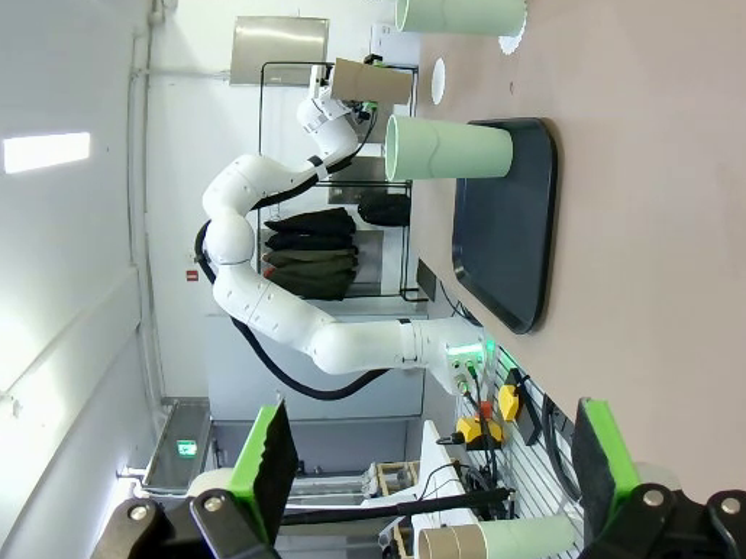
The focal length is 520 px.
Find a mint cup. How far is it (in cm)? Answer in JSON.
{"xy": [425, 149], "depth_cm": 63.4}
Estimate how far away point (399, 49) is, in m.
4.033
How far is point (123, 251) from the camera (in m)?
3.662
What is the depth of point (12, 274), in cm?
197.3
